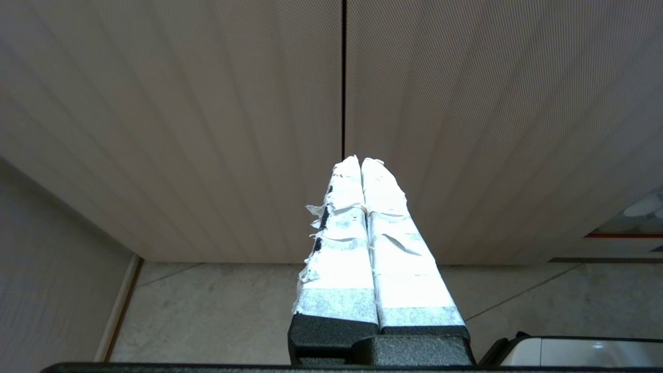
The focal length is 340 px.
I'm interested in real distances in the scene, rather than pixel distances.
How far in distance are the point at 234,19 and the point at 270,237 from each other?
0.401m

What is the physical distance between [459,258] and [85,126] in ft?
2.094

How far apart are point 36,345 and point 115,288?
0.586 ft

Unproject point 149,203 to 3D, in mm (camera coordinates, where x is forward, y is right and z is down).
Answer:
(494, -270, 17)

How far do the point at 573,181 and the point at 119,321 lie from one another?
841 millimetres

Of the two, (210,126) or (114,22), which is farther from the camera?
(210,126)

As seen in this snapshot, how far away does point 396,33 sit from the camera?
0.833 ft

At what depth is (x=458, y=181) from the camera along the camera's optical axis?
16.81 inches

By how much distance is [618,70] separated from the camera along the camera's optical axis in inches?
11.01

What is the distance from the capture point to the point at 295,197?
46.8 centimetres

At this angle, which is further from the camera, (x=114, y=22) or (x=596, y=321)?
(x=596, y=321)

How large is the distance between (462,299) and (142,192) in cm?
63.7

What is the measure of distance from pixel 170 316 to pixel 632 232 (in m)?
0.969

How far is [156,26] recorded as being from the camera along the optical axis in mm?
253

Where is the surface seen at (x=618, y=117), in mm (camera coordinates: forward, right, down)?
(328, 280, -73)

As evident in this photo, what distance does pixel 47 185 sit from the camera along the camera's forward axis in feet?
1.517

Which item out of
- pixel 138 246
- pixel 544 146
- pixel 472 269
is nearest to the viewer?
pixel 544 146

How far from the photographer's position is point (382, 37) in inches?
10.10

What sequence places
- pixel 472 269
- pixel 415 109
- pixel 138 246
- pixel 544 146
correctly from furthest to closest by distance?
pixel 472 269 > pixel 138 246 > pixel 544 146 > pixel 415 109

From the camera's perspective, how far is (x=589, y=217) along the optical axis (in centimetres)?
51.2

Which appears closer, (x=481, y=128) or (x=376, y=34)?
(x=376, y=34)

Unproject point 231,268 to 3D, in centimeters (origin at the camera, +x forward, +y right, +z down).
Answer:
(76.2, -23.0, 17.3)

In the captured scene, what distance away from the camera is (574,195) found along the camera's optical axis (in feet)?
1.494
